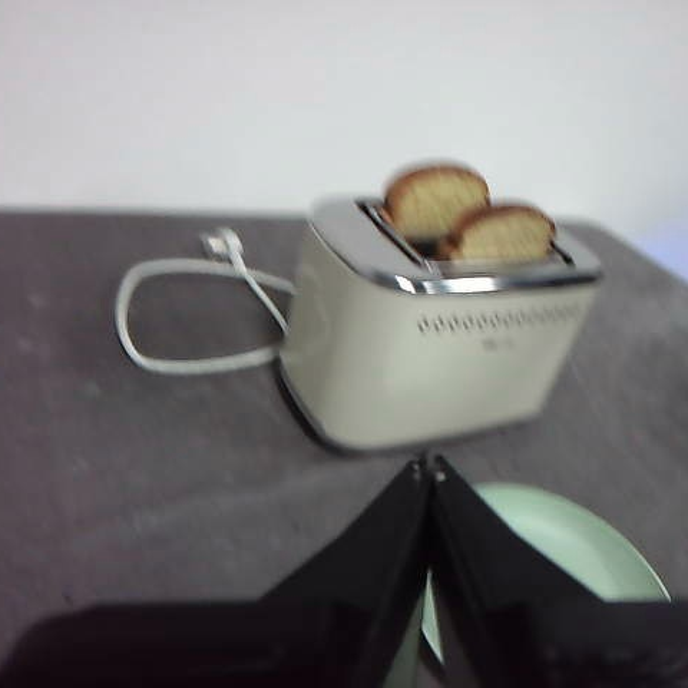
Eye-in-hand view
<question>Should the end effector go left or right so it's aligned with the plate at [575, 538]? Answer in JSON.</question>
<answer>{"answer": "right"}</answer>
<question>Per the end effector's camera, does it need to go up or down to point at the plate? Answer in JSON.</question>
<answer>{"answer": "down"}</answer>
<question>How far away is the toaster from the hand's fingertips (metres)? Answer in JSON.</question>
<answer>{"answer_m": 0.357}</answer>
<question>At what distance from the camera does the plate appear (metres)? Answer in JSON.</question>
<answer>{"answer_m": 0.515}</answer>
